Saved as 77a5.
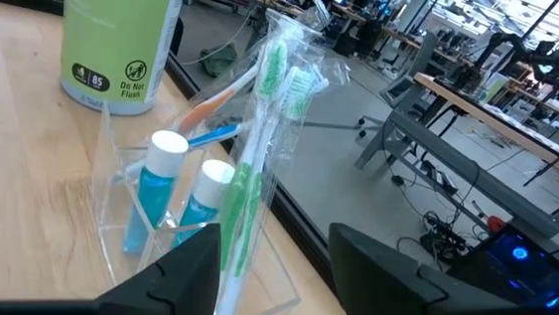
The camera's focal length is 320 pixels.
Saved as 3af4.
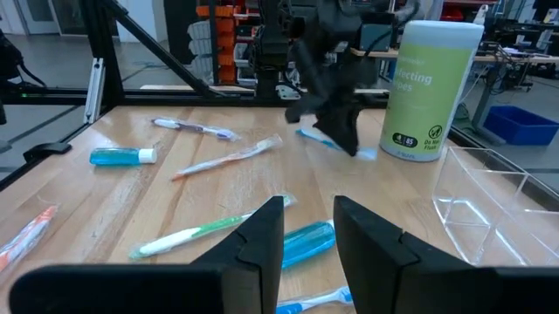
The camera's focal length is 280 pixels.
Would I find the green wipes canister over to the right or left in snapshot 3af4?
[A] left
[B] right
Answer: B
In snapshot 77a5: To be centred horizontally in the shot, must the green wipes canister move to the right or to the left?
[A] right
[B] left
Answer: A
